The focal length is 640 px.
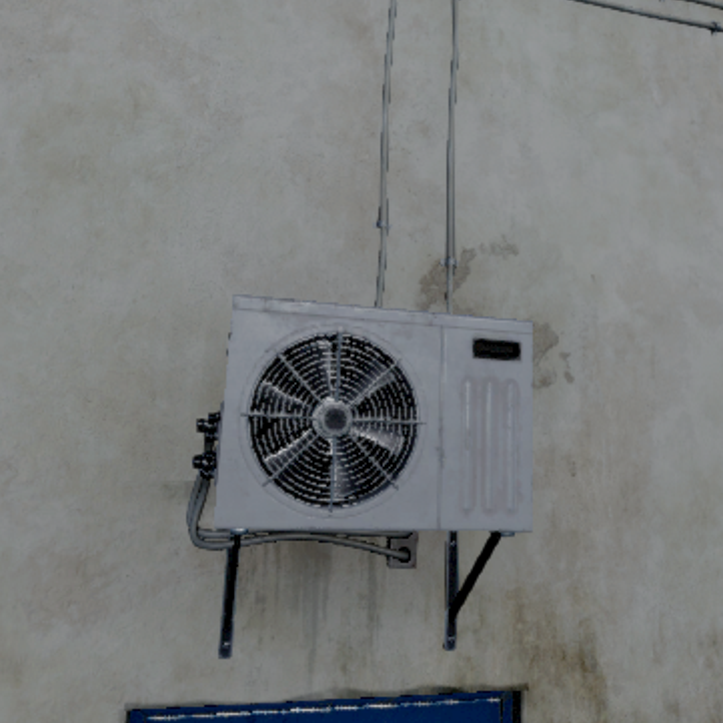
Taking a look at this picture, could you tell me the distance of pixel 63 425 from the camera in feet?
5.96

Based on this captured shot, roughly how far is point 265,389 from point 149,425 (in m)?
0.49

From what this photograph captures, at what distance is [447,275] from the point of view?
208 centimetres

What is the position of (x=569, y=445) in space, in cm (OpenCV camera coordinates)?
(69, 27, 211)

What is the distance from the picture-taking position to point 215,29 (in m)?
2.04

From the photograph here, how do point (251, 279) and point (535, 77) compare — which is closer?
point (251, 279)

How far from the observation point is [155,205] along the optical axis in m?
1.94

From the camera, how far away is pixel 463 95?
2.19 meters

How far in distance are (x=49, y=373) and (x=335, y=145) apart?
1.11 m

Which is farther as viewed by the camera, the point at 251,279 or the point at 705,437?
the point at 705,437

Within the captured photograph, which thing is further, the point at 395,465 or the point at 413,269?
the point at 413,269

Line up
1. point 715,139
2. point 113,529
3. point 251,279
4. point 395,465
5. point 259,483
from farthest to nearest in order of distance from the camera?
point 715,139 > point 251,279 > point 113,529 > point 395,465 > point 259,483

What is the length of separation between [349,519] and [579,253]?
1.29m

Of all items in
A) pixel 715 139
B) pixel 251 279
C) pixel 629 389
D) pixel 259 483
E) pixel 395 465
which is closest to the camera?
pixel 259 483

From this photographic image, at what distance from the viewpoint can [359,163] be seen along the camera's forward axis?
208cm

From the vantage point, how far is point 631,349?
2.20 meters

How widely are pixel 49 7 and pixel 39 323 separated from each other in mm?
985

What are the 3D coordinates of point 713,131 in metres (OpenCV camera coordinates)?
(1.37, -0.90, 2.39)

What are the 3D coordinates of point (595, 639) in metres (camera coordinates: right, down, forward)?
(0.74, 0.87, 2.05)

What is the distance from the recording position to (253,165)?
201cm

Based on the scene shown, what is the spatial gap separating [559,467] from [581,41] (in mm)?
1582

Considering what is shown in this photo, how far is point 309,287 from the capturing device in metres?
2.00

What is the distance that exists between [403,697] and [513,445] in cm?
91
